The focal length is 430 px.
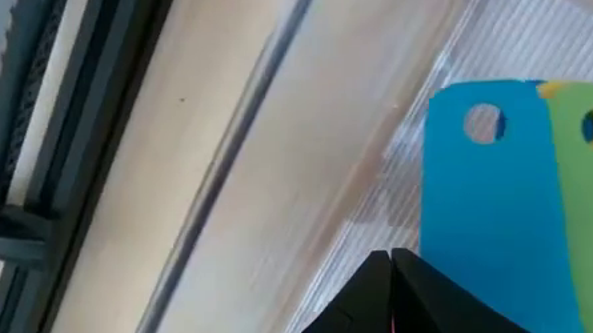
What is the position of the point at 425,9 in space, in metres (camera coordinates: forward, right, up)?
(0.155, 0.047, 0.057)

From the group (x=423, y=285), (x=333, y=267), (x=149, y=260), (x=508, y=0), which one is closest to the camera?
(x=423, y=285)

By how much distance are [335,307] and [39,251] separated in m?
0.171

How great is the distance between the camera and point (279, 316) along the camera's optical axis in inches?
7.46

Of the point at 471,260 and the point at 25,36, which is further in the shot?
the point at 25,36

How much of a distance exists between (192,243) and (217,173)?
35mm

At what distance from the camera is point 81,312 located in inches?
8.78

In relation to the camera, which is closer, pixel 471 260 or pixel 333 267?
pixel 471 260

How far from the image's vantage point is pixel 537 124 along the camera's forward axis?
95 mm

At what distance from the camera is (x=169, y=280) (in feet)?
0.671

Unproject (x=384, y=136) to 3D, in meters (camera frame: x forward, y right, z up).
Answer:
(0.166, 0.034, 0.012)

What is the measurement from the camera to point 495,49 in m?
0.149

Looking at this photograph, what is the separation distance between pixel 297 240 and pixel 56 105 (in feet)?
0.368

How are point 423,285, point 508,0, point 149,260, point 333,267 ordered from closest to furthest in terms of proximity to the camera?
point 423,285, point 508,0, point 333,267, point 149,260

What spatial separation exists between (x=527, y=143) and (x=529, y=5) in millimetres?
75

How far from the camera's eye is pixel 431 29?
0.156 m

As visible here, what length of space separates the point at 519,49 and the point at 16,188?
0.691ft

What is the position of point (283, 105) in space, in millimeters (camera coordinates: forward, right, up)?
(177, -5, 24)

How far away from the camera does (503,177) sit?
0.096 m

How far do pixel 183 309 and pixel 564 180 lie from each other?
0.564 ft

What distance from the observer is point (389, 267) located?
9.1 centimetres

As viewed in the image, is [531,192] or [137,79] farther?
[137,79]

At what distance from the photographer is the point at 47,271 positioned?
20.5cm
